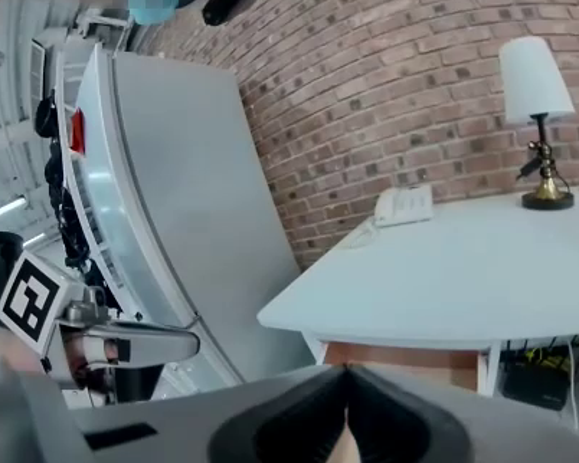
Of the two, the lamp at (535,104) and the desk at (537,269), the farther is the lamp.
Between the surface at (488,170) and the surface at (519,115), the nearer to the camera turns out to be the surface at (519,115).
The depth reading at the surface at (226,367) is 25.0 in.
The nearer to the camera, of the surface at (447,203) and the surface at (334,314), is the surface at (334,314).
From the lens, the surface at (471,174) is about 21.2 in away.
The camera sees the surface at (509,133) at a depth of 17.0 in.
